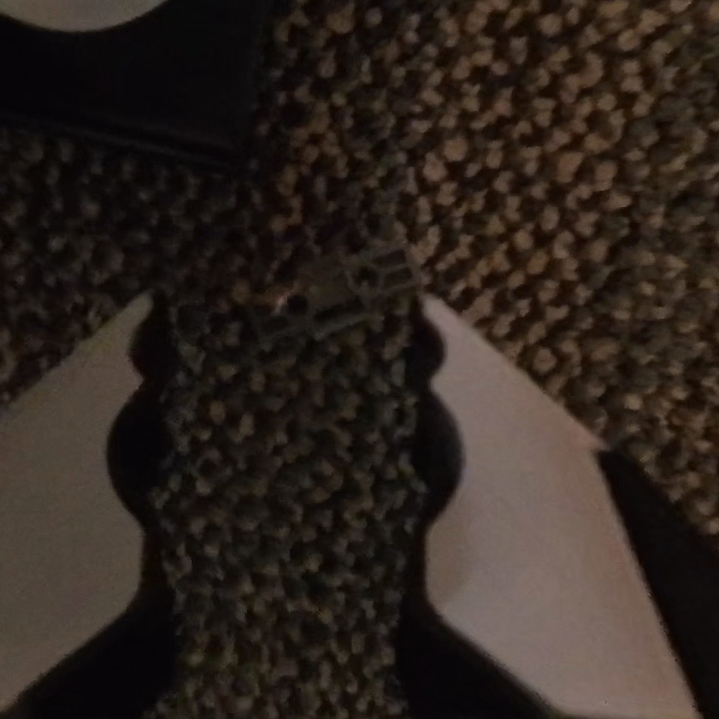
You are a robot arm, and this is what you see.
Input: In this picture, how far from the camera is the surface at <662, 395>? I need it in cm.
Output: I'd estimate 16.1cm.
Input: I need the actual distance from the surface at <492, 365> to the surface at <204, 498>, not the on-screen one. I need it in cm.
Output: Looks like 8.9cm.
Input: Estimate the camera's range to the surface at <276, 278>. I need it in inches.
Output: The depth is 6.2in.
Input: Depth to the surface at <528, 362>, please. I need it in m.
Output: Maybe 0.160m.
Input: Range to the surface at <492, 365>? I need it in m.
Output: Somewhere near 0.113m.
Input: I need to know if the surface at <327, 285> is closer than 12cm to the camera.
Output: nope
